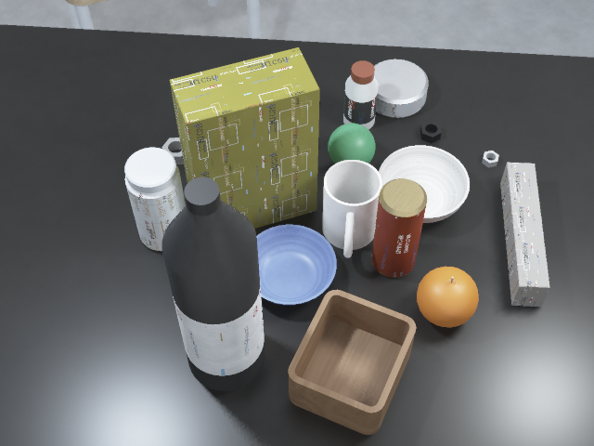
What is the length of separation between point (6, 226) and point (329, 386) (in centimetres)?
45.7

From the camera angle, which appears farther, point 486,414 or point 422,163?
point 422,163

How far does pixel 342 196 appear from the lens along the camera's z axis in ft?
3.625

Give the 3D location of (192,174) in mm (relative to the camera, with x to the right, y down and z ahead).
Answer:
(-118, -55, 996)

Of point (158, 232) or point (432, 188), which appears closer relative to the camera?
point (158, 232)

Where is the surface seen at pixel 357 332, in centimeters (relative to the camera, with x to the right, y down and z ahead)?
(7.0, 12.6, 101.9)

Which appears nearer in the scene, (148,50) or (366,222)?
(366,222)

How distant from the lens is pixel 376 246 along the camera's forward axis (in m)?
1.033

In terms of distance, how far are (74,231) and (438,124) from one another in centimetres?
49.8

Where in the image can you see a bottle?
(216, 288)

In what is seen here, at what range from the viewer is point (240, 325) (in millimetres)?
872

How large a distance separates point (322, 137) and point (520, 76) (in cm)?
30.5

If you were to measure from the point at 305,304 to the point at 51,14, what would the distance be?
67.79 inches

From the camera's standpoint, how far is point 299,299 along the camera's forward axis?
1.035 m

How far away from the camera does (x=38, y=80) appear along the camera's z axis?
125.5cm

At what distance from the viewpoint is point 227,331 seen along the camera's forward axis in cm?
86.9

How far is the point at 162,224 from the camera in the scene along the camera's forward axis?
3.398ft

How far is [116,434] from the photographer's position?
0.953m
